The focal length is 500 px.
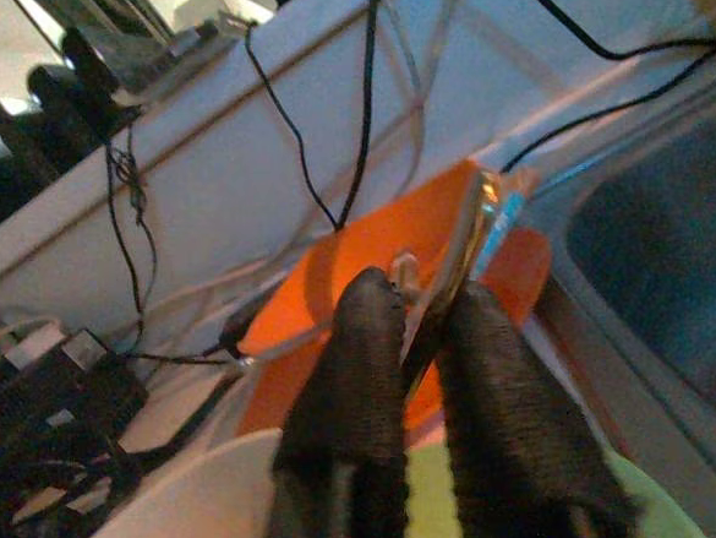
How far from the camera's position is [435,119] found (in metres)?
0.443

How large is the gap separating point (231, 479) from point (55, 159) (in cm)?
49.8

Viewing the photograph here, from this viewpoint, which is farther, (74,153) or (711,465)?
(74,153)

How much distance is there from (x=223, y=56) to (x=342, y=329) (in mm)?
413

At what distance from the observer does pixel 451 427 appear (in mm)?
73

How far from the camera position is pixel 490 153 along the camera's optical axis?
1.486 feet

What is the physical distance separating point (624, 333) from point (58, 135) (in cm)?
56.4

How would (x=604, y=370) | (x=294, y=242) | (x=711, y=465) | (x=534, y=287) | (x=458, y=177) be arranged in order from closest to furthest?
(x=711, y=465) < (x=604, y=370) < (x=534, y=287) < (x=458, y=177) < (x=294, y=242)

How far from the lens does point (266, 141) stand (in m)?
0.451

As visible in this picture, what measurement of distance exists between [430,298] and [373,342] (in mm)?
17

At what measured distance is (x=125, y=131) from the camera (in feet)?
1.497

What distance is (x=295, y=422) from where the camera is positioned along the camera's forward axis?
2.52 inches

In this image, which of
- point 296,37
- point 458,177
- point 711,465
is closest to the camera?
point 711,465

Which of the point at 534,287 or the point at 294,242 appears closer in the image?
the point at 534,287

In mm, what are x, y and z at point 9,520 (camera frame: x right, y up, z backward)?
(-237, -171, -344)

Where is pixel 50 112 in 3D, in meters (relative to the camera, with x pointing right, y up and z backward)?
(-0.320, 0.163, -0.517)

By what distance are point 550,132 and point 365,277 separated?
1.341ft

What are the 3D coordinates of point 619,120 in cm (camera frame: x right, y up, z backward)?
(22.5, 12.7, -41.2)

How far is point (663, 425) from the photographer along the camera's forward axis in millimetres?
165

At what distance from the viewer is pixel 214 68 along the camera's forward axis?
0.429 metres

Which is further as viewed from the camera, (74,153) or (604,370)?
(74,153)

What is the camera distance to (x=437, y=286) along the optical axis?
0.084 meters

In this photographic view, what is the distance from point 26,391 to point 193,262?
0.190m
